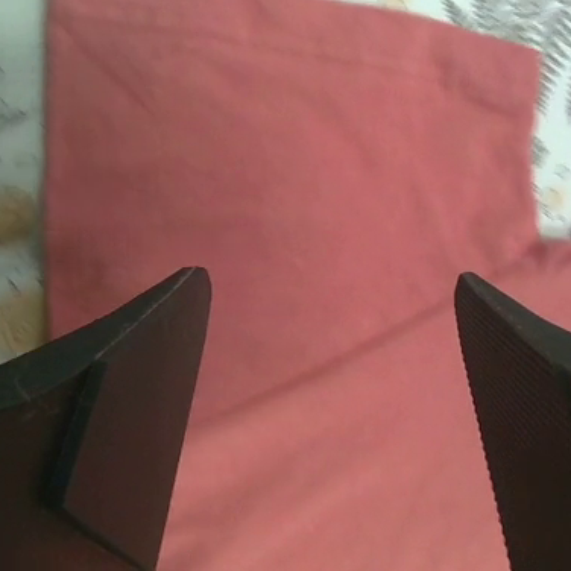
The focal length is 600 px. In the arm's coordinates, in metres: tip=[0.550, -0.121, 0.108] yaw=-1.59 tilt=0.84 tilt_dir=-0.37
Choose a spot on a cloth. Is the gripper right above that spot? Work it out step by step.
Cloth: at (319, 152)
Where the gripper would land: (249, 237)
Offset right in the picture ≈ 0.027 m
Offset up in the picture ≈ 0.033 m
Picture right, in the arm's axes = (cos(yaw), sin(yaw)) = (cos(-1.59), sin(-1.59)) = (-0.019, -1.000)
Picture up, in the arm's axes = (-sin(yaw), cos(yaw)) = (1.000, -0.019)
Move = offset right * picture right + offset up * picture up = 0.027 * (-0.019, -1.000) + 0.033 * (1.000, -0.019) = (0.032, -0.028) m
New position = tip + move = (0.550, -0.121) + (0.032, -0.028) = (0.582, -0.149) m
Length of the move = sqrt(0.032^2 + (-0.028)^2) = 0.043 m
Lined up (within 0.02 m)? 0.043 >= 0.02, so no
